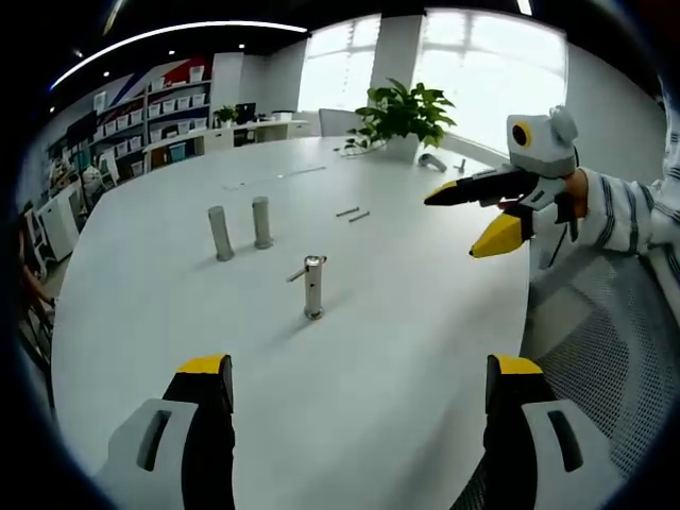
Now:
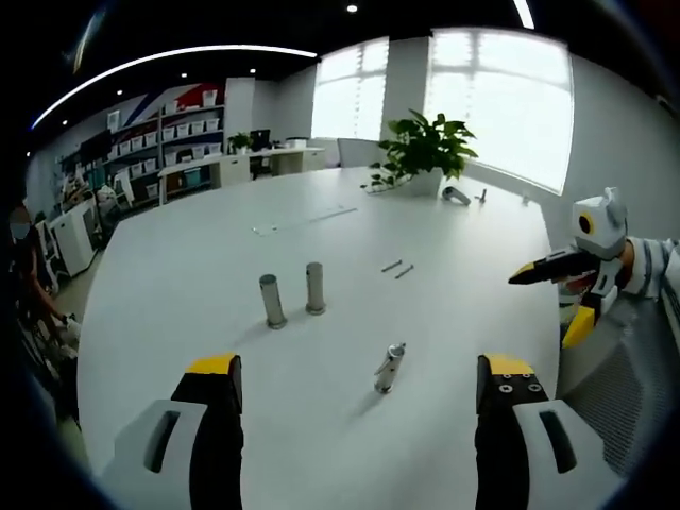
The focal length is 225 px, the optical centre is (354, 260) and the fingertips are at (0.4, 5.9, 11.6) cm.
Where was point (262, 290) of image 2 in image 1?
[211, 223]
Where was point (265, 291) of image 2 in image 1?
[213, 224]
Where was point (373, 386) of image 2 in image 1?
[302, 312]
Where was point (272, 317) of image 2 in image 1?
[220, 250]
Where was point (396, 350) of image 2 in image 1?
[314, 260]
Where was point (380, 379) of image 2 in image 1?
[307, 303]
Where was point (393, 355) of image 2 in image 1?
[309, 264]
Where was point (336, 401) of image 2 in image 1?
[263, 323]
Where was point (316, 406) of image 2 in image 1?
[243, 327]
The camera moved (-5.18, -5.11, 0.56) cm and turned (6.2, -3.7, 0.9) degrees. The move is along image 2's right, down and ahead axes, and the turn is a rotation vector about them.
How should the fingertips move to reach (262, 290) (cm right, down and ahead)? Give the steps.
Same point in image 1: (211, 223)
Lens distortion: too large to triangulate
Estimated depth ≈ 22.0 cm
Right of the camera ≈ -9.6 cm
Down from the camera ≈ 3.2 cm
From the fingertips = (right, down, depth) − fingertips = (-9.6, 3.2, 22.0) − (0.4, 5.9, 11.6) = (-10.0, -2.7, 10.4) cm
Would the fingertips close on that exact spot? no
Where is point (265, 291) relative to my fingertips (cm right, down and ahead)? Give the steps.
Same point in image 1: (213, 224)
Lens distortion: too large to triangulate
Estimated depth ≈ 22.1 cm
Right of the camera ≈ -9.3 cm
Down from the camera ≈ 3.3 cm
From the fingertips = (right, down, depth) − fingertips = (-9.3, 3.3, 22.1) − (0.4, 5.9, 11.6) = (-9.7, -2.6, 10.5) cm
Would the fingertips close on that exact spot? no
